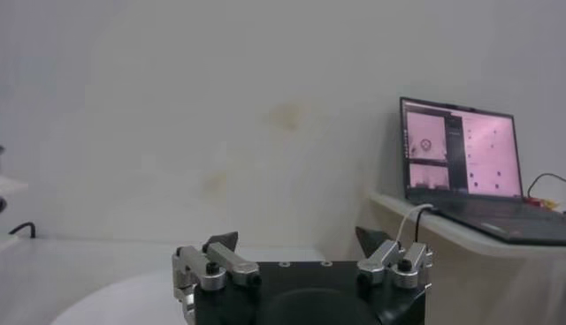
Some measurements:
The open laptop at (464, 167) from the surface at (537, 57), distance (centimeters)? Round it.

44

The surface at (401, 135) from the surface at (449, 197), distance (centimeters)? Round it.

19

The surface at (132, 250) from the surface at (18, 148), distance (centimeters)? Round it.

31

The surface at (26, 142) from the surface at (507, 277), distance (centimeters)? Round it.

127

